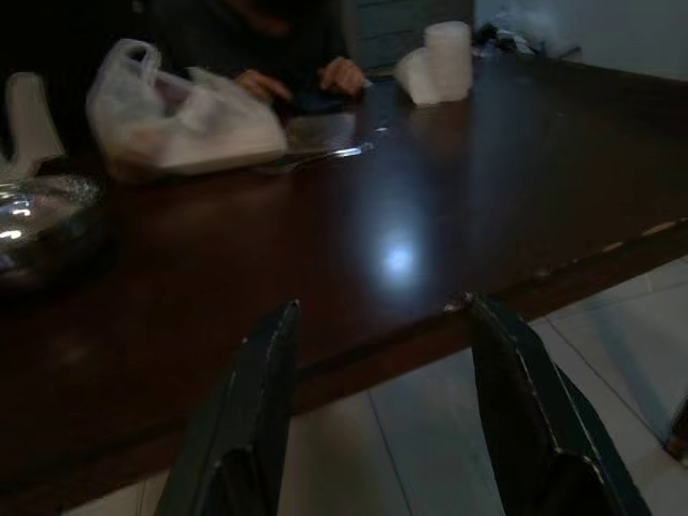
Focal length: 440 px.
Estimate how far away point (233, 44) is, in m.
0.925
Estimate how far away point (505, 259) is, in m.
0.355
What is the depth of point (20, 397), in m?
0.298
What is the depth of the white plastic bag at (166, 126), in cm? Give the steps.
Real size ≈ 24.6 cm
Edge pixels: (90, 91), (249, 164)
Apparent size = sqrt((249 - 90)^2 + (164 - 91)^2) = 175 px
Depth = focal length * real size / apparent size = 440 * 24.6 / 175 = 61.9 cm
